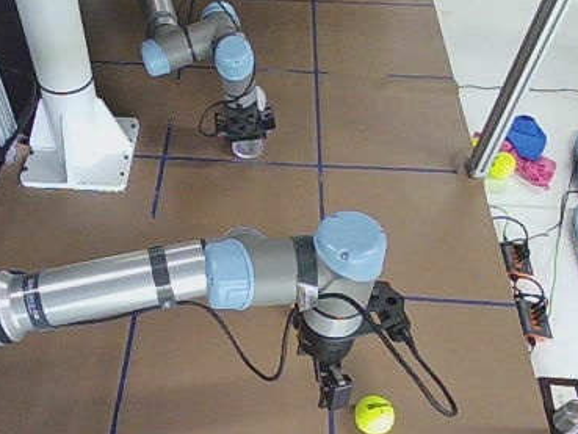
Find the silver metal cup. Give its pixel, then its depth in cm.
(575, 417), 108.2 cm
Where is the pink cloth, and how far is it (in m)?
(542, 169), 1.580 m
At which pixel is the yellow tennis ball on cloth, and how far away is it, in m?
(503, 165), 1.551 m
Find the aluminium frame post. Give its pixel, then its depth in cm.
(525, 75), 120.2 cm
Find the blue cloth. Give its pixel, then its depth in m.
(527, 137), 1.647 m
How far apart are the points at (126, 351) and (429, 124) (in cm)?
103.3
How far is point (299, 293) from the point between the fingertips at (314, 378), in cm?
28.0
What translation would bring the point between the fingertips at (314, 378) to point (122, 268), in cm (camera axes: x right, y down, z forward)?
-26.4, -15.6, -13.7
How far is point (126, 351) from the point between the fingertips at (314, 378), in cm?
43.4
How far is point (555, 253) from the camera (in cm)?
142.8
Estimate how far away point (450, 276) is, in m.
1.263
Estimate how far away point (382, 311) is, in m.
0.739
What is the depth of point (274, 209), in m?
1.377
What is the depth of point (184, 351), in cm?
114.9
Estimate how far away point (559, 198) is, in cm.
154.3
